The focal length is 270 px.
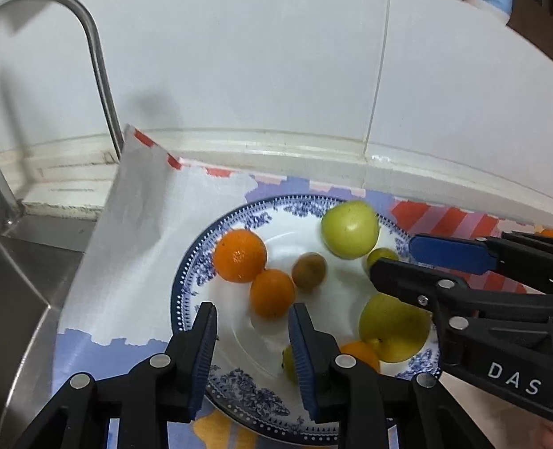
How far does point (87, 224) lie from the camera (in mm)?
272

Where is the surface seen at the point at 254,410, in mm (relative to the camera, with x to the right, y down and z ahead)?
(-10, 106, 130)

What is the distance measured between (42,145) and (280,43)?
372 mm

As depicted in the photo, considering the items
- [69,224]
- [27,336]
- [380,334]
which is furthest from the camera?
[69,224]

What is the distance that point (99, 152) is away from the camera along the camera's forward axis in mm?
293

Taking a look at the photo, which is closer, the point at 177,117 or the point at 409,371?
the point at 409,371

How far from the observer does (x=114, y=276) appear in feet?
0.66

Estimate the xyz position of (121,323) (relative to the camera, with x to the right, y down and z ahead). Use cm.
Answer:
(-12.5, 8.0, 18.5)

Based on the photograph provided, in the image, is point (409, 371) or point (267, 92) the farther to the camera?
point (267, 92)

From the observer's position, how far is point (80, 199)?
286mm

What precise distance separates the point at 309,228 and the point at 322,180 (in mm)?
69

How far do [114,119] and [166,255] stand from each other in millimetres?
129

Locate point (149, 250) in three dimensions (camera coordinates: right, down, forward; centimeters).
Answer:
(-11.7, 2.3, 23.2)

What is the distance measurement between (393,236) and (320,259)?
3.40 inches

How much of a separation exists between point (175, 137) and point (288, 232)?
16.8cm

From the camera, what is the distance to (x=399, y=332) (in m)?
0.14

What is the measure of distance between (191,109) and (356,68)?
0.17 m

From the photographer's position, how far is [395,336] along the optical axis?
140mm

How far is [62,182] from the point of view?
308mm

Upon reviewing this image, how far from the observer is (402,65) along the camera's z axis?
21.0 cm

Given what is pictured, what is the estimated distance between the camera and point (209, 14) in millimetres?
192

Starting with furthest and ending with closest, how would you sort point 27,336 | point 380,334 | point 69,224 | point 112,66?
point 69,224
point 112,66
point 27,336
point 380,334

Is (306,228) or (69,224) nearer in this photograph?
(306,228)
